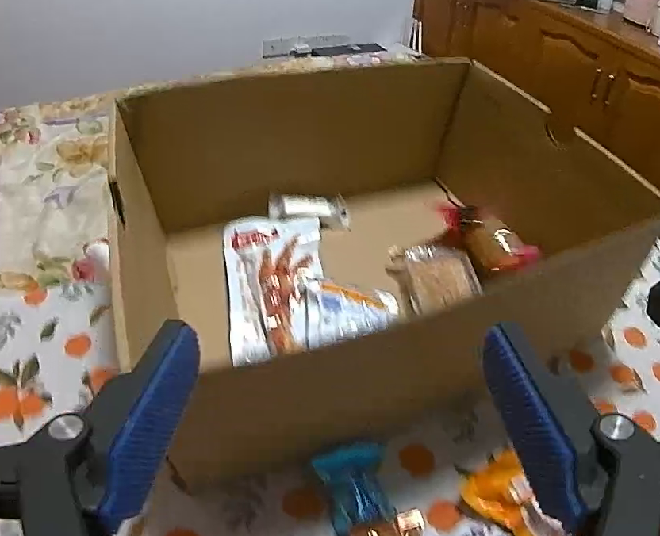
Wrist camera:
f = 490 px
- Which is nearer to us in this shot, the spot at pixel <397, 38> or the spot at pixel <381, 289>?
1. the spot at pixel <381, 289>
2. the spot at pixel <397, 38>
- 1. the spot at pixel <381, 289>
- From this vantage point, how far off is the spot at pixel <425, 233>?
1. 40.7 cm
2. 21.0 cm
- 1. 40.7 cm
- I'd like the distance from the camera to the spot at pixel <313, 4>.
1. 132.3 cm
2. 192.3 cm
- 2. 192.3 cm
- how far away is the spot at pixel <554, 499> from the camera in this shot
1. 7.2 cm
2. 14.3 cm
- 1. 7.2 cm
